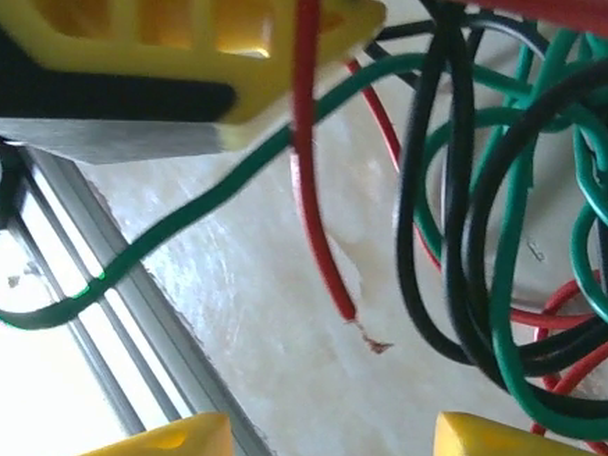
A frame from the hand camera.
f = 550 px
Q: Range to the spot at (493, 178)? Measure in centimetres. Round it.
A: 7 centimetres
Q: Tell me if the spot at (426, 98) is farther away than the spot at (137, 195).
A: no
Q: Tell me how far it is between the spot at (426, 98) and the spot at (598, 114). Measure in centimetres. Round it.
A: 5 centimetres
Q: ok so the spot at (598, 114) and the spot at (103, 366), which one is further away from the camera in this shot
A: the spot at (103, 366)
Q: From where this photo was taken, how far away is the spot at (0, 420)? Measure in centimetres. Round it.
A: 38 centimetres
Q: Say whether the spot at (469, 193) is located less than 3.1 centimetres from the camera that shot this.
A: no
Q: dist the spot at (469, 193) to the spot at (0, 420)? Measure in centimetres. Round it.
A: 41 centimetres
